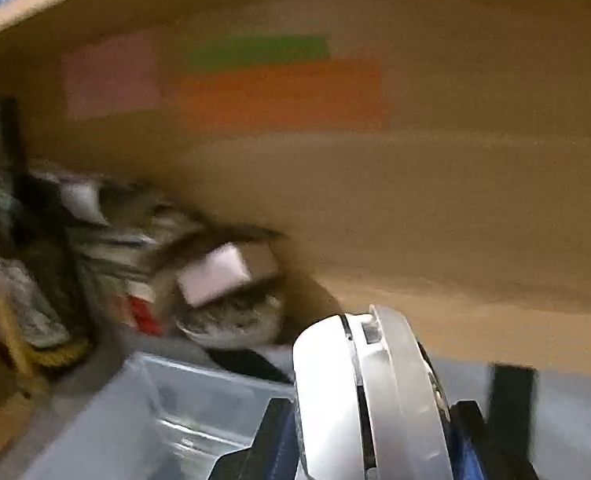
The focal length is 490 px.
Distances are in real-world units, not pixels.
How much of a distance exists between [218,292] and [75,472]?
0.22 metres

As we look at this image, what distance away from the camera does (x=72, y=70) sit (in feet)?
1.70

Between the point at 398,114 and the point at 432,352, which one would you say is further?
the point at 432,352

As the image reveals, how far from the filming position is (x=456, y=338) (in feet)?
1.47

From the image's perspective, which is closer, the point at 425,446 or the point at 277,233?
the point at 425,446

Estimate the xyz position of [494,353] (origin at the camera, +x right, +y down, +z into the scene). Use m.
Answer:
(0.194, 0.109, 0.437)

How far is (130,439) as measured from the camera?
1.070 ft

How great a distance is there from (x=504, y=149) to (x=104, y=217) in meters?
0.36

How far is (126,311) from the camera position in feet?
1.50

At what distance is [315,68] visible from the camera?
411 millimetres

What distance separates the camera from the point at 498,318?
425 mm

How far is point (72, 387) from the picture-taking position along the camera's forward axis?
0.41m

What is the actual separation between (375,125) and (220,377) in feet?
0.80

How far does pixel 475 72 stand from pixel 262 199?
23.4 centimetres

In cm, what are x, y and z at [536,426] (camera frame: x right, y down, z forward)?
(18.1, 14.0, 31.7)

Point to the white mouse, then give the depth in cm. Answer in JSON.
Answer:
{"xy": [375, 452], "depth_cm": 9.8}

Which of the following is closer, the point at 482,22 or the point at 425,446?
the point at 425,446

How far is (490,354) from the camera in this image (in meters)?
0.44
